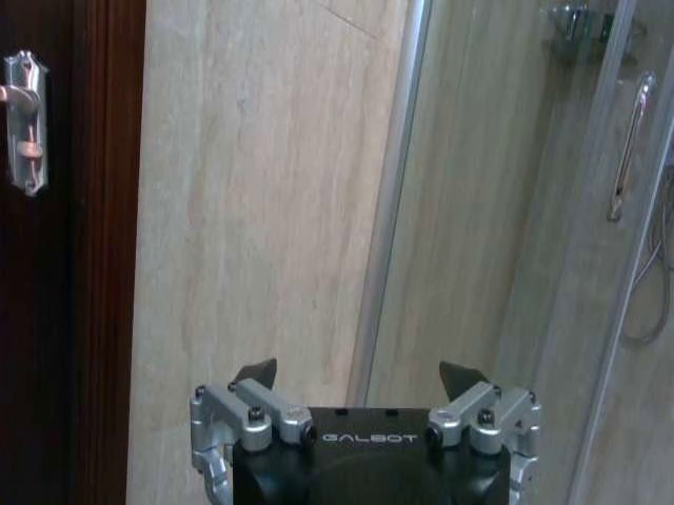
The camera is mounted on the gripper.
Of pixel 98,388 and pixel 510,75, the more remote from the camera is pixel 510,75.
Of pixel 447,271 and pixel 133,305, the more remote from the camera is pixel 447,271.
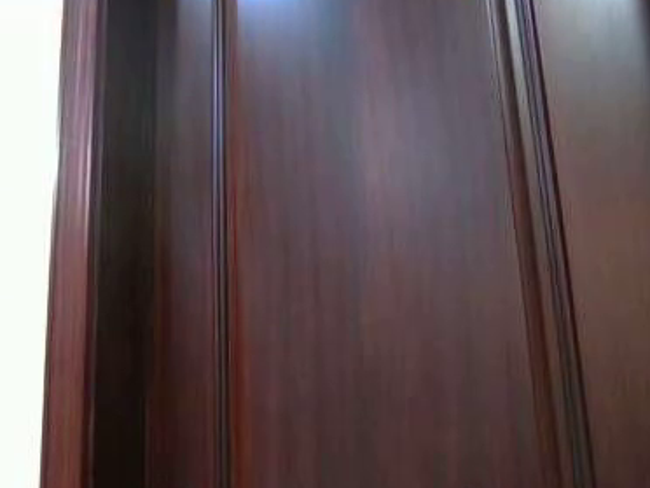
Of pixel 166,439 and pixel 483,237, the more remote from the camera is pixel 166,439.
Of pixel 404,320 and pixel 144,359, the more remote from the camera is pixel 144,359.
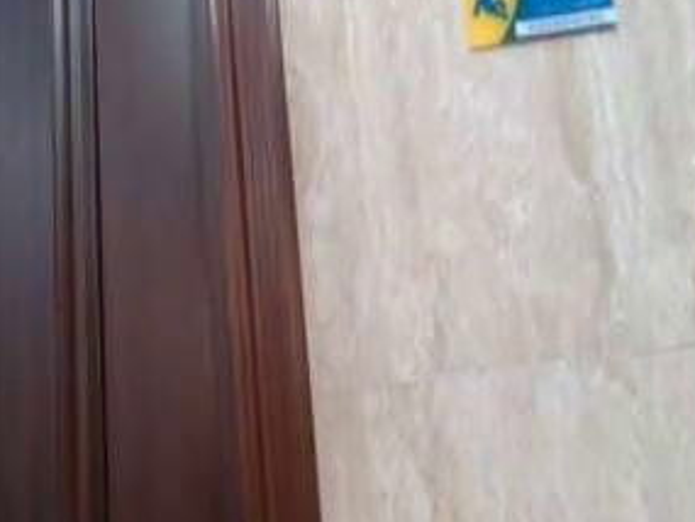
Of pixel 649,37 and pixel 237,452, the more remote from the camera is pixel 649,37.
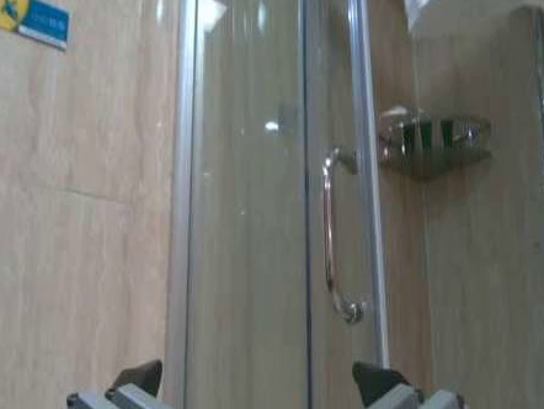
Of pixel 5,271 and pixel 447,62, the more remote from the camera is pixel 447,62.
